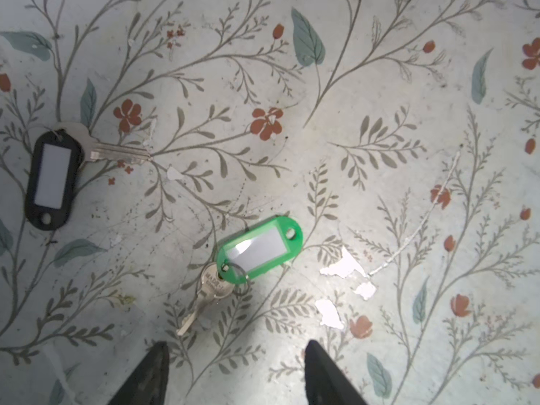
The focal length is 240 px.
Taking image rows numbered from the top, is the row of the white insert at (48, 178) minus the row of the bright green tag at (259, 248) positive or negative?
negative
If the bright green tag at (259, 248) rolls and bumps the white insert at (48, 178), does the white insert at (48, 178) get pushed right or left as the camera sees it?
left
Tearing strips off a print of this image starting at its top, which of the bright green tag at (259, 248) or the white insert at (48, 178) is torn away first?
the white insert
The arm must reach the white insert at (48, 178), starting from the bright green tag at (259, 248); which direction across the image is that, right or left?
left
